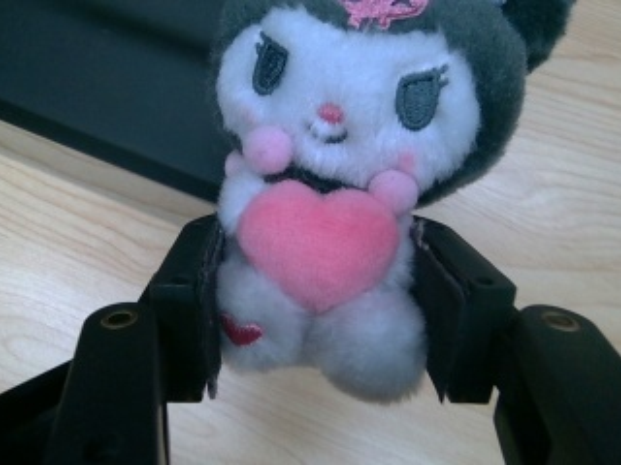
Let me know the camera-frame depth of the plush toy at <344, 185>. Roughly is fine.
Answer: The plush toy at <344, 185> sits about 83 millimetres away.
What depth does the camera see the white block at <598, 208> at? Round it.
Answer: I can't find the white block in this picture.
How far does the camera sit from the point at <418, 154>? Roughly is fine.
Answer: Somewhere near 80 millimetres.
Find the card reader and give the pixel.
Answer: I don't see any card reader in this image.
